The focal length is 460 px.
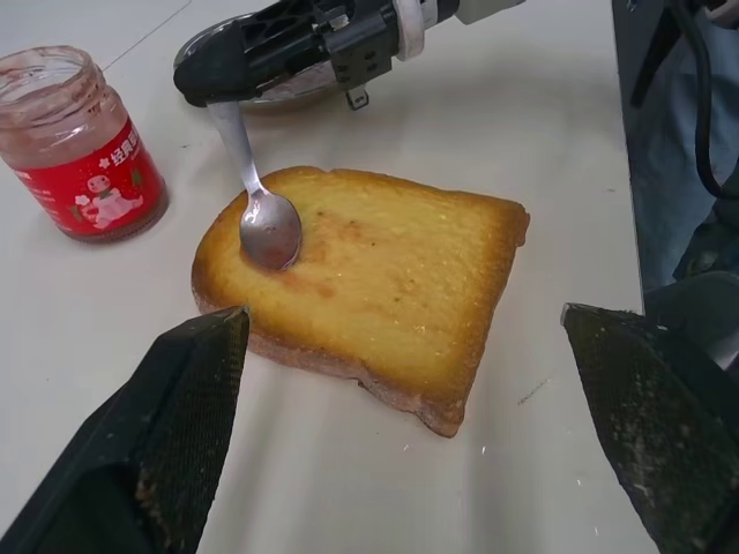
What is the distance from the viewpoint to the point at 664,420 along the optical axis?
6.8cm

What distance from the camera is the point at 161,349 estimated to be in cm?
7.4

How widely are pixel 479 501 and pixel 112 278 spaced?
0.193m

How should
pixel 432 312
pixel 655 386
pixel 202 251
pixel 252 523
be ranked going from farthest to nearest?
pixel 202 251, pixel 432 312, pixel 252 523, pixel 655 386

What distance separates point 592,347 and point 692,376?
0.084 feet

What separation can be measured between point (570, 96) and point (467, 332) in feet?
0.702

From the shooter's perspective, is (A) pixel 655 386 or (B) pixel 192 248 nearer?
(A) pixel 655 386

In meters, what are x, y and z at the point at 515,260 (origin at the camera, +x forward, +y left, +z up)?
(0.215, -0.068, 0.009)

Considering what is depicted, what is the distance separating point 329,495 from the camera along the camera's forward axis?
15.4 cm

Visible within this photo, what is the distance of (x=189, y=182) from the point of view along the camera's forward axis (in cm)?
26.5

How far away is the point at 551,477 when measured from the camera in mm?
154

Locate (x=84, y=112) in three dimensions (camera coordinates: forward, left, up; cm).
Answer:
(19.0, 12.1, 7.0)

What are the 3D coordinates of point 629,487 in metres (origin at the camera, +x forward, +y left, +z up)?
(0.077, -0.044, -0.036)

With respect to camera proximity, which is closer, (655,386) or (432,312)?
(655,386)

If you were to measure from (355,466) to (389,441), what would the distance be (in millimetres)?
15

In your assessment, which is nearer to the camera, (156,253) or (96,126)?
(96,126)

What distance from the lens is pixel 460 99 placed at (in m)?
0.303

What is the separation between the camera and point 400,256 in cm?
19.6

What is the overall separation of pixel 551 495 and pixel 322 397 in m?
0.087

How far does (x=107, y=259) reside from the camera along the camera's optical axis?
0.230 metres

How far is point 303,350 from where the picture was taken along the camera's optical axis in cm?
17.4

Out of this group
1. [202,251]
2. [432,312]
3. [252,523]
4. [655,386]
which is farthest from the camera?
[202,251]

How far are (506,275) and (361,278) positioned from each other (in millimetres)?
60
